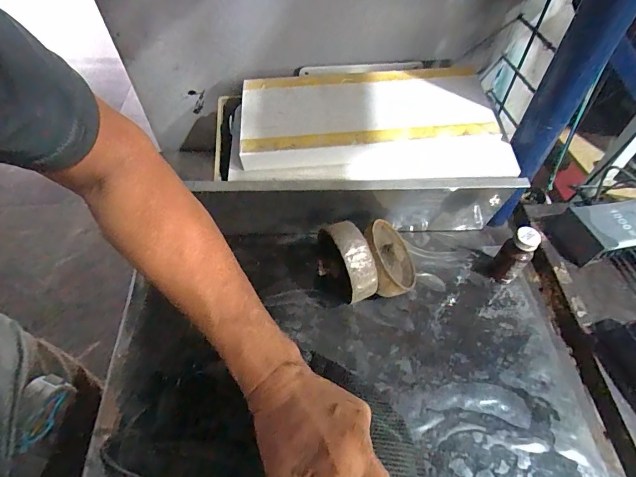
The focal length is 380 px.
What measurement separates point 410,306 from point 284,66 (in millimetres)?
366

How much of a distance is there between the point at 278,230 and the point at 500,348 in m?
0.329

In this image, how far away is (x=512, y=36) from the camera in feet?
1.587

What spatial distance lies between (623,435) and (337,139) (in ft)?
1.448

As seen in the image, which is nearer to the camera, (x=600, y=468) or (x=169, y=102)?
(x=600, y=468)

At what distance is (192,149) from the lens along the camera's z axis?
612mm

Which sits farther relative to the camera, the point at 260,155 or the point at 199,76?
the point at 199,76

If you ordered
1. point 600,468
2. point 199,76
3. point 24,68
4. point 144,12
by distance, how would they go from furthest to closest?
1. point 199,76
2. point 144,12
3. point 600,468
4. point 24,68

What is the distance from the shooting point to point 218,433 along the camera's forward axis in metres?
0.410

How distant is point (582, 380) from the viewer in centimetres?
45.3

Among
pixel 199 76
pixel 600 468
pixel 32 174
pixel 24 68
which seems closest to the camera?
pixel 24 68

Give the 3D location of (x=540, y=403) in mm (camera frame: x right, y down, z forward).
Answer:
(251, 184, 430)

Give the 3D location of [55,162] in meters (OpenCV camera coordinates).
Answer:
(-0.188, -0.055, 0.279)

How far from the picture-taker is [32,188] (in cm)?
161.5

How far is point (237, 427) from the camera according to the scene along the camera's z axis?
0.414 m

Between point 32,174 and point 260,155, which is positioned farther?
point 32,174

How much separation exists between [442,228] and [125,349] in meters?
0.453

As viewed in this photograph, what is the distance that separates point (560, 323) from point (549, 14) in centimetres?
40.2

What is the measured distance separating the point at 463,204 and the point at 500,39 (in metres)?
0.225

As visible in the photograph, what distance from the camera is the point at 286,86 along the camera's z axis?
47.8 centimetres

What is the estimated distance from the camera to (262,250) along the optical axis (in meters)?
0.553

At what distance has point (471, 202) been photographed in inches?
21.51

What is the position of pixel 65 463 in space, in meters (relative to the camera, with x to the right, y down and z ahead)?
(-0.400, 0.358, 0.642)
